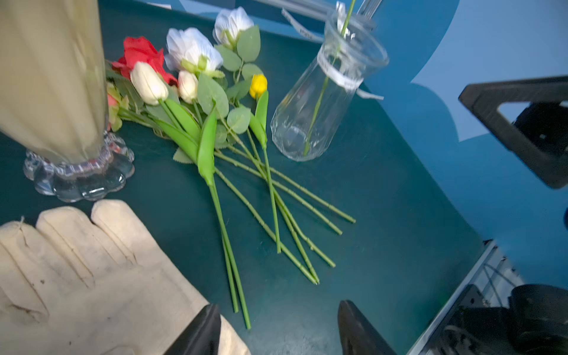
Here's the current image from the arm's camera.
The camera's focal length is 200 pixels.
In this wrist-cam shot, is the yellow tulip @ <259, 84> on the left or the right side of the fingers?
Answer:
left
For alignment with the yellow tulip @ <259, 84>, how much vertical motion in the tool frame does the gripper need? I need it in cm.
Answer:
8.4 centimeters up
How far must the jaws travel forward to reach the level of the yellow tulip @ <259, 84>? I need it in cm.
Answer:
34.4 centimeters
